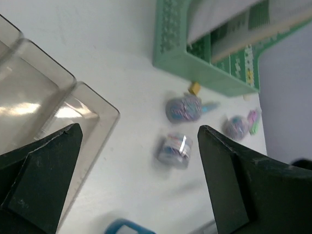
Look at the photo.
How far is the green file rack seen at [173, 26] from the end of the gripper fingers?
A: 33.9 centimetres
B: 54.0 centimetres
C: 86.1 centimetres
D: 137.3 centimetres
A
